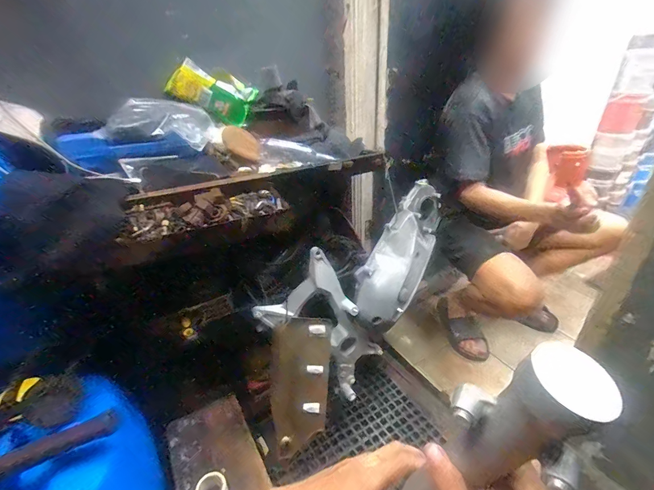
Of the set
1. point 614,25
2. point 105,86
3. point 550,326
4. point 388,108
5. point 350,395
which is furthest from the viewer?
point 614,25

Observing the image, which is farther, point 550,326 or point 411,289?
point 550,326

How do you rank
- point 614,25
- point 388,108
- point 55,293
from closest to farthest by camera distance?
point 55,293 → point 388,108 → point 614,25

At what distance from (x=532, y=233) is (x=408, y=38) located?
675 millimetres

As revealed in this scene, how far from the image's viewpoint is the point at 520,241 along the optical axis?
999mm

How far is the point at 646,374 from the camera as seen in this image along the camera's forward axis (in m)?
0.510

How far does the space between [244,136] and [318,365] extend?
0.576 metres

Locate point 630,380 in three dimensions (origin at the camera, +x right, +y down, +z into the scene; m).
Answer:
(0.491, 0.218, 0.526)

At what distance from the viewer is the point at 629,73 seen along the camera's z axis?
153.4 centimetres

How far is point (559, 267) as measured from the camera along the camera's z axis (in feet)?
3.690

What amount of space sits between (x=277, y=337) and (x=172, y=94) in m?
0.631

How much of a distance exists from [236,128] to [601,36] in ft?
5.903

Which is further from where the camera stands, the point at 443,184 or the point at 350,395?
the point at 443,184

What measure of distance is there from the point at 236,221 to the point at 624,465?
2.625ft

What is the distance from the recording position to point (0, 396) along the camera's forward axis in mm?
496

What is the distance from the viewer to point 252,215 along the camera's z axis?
57.6 centimetres

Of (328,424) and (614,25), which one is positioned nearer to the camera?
(328,424)

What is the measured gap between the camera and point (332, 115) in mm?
972

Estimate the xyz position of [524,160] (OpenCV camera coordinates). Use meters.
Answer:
(0.614, -0.264, 1.011)

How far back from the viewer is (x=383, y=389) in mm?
1001

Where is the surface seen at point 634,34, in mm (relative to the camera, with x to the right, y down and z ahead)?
(1375, -941, 1454)

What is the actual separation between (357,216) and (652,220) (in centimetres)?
76.8

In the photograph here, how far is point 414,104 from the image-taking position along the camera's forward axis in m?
1.008
